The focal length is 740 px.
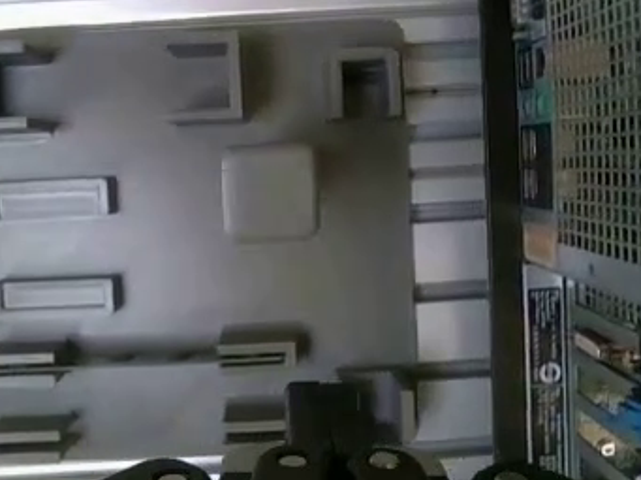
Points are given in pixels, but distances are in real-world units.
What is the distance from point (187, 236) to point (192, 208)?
14 mm

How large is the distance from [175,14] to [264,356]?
17.0 centimetres

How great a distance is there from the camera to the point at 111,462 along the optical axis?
365 mm

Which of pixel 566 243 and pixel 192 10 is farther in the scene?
pixel 192 10

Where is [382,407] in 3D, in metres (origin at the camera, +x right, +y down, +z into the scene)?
(0.028, 0.077, 0.353)

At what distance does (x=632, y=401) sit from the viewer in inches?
9.96

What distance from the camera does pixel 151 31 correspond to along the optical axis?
0.346 metres

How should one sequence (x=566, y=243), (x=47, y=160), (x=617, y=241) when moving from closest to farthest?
(x=617, y=241)
(x=566, y=243)
(x=47, y=160)

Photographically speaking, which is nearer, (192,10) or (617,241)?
(617,241)

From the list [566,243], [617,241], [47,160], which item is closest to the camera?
[617,241]

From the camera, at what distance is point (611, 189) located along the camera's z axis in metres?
0.266

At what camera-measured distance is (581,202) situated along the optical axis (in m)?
0.291

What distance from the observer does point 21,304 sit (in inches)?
13.57

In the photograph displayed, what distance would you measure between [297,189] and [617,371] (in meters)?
0.163

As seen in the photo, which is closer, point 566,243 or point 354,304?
point 566,243

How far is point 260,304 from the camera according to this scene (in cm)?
36.3

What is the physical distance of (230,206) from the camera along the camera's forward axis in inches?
8.73

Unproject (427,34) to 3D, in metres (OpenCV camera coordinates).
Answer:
(0.052, -0.101, 0.362)

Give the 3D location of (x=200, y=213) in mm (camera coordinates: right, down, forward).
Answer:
(-58, -13, 355)

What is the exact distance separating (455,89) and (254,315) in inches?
5.84

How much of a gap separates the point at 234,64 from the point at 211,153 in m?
0.053

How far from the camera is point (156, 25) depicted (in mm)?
351

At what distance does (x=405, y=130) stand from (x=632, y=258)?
0.138m
